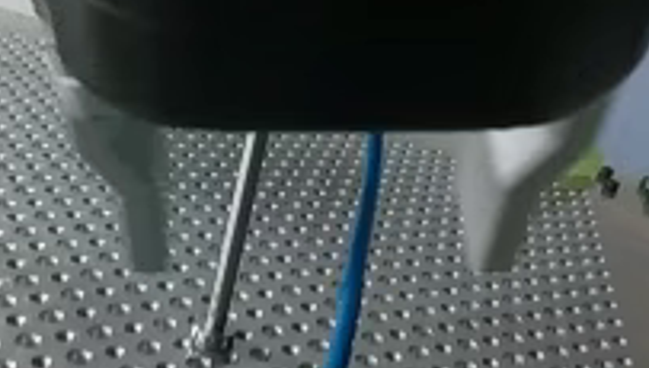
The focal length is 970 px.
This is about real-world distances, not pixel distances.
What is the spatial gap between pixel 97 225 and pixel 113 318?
0.083 metres

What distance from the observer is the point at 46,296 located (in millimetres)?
375

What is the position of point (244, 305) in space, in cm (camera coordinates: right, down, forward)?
(-3.4, 5.1, 40.7)

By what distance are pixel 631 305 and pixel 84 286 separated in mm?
281

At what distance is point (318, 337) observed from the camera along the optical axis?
0.397 meters

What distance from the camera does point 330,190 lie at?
561 millimetres

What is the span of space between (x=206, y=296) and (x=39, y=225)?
0.087 meters

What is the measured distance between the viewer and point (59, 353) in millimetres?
339

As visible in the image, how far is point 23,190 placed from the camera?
1.519 feet

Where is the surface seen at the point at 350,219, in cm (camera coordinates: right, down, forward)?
(1.4, 1.9, 52.5)

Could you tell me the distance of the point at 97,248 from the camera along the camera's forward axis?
0.422 m

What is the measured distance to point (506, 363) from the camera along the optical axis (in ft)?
1.370

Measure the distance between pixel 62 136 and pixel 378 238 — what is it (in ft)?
0.614

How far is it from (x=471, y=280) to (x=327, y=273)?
7.7 centimetres

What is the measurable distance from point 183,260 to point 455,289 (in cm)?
13.5

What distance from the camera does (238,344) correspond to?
376 mm

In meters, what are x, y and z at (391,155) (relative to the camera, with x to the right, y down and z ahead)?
(0.044, -0.019, 0.647)

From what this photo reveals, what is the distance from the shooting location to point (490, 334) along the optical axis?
0.438m
